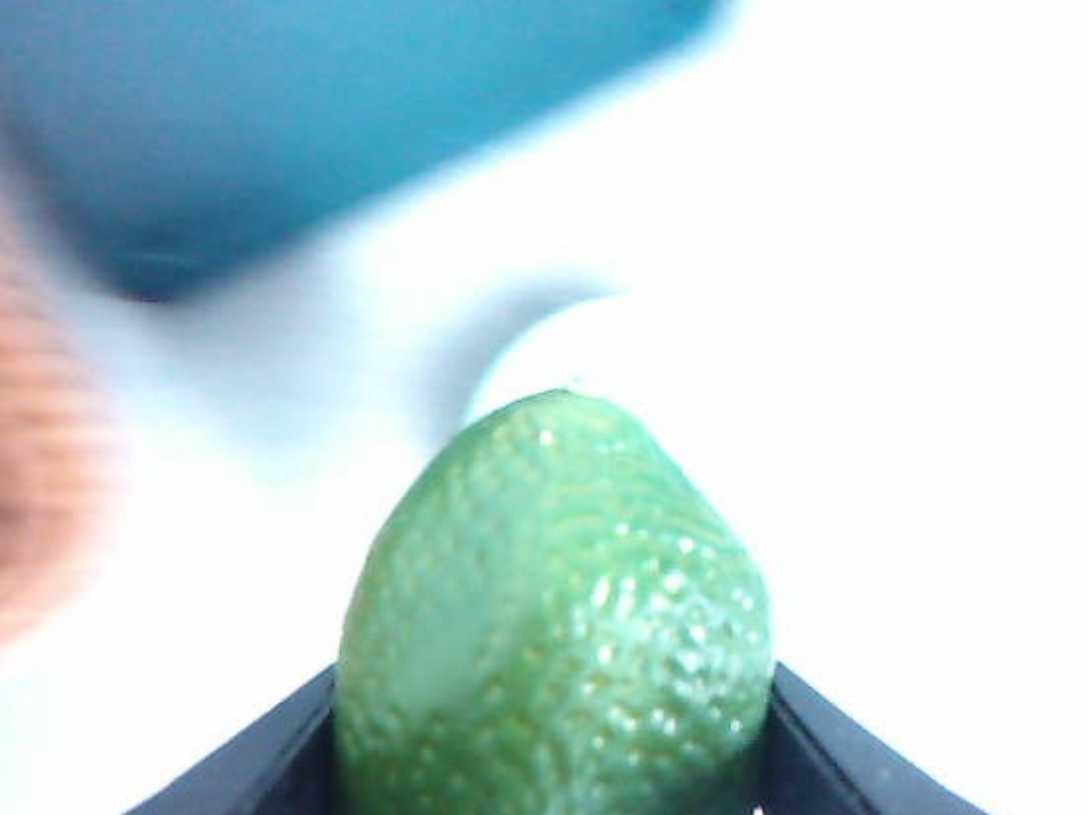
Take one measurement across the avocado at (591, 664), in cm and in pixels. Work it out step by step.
True size ≈ 4.9 cm
Opposite edges: (336, 664), (773, 664)
Size in the image = 773 - 336 = 437 px
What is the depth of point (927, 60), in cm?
40.1
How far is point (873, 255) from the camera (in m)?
0.381
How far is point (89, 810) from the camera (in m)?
0.264
